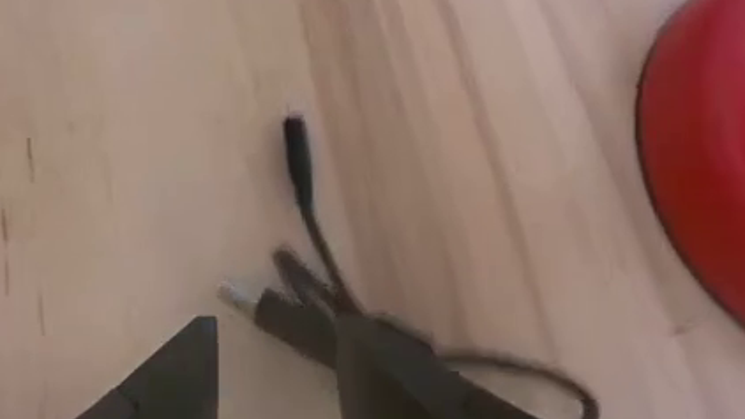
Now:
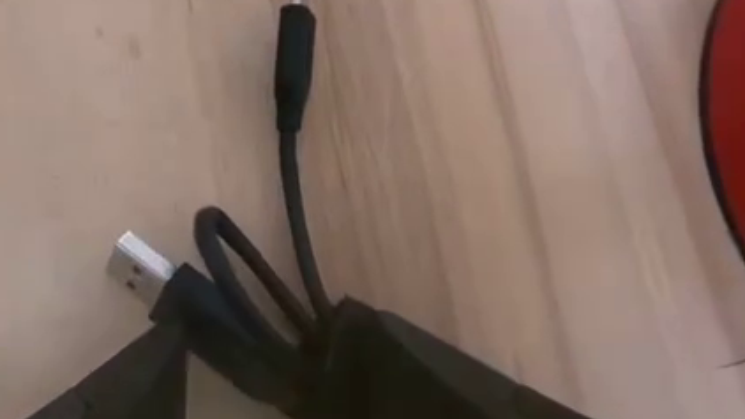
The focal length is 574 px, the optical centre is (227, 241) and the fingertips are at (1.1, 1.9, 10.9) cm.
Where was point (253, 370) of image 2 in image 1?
[318, 343]
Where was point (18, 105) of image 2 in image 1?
[143, 168]
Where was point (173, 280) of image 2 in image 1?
[261, 301]
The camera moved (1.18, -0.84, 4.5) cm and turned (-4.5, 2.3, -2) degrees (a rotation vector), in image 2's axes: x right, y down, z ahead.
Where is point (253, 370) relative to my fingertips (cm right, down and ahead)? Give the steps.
Same point in image 1: (318, 343)
Lens distortion: small
Without the rotation = (318, 343) rotated by (4.5, -2.3, 2) degrees = (291, 299)
Disparity in y = 299 - 370 = -71 px
Pixels from centre = 299 - 241 = 58 px
Depth = (focal length × move down - pixels from centre × move ahead) / disparity = (574 × (-0.84) - 58 × 4.5) / (-71) = (-482.16 - 261) / (-71) = -743.16 / (-71) = 10.5 cm
Right of the camera = (x - centre x) × depth / focal length = (253 - 227) × 10.5 / 574 = 0.5 cm
Down from the camera = (y - centre y) × depth / focal length = (370 - 241) × 10.5 / 574 = 2.4 cm
Offset = (right, down, depth) - fingertips = (0.5, 2.4, 10.5) - (1.1, 1.9, 10.9) = (-0.6, 0.5, -0.4) cm
Between the fingers? yes
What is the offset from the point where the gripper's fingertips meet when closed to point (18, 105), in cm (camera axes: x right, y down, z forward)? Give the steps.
Same point in image 1: (143, 168)
Lens distortion: small
Without the rotation = (143, 168) rotated by (4.5, -2.3, 2) degrees = (121, 118)
Disparity in x = 121 - 18 = 103 px
Pixels from centre = 121 - 227 = -106 px
Depth = (focal length × move right - pixels from centre × move ahead) / disparity = (574 × 1.18 - (-106) × 4.5) / 103 = (677.32 - (-477)) / 103 = 1154.32 / 103 = 11.2 cm
Right of the camera = (x - centre x) × depth / focal length = (18 - 227) × 11.2 / 574 = -4.1 cm
Down from the camera = (y - centre y) × depth / focal length = (105 - 241) × 11.2 / 574 = -2.7 cm
Offset = (right, down, depth) - fingertips = (-4.1, -2.7, 11.2) - (1.1, 1.9, 10.9) = (-5.2, -4.6, 0.3) cm
Between the fingers? no
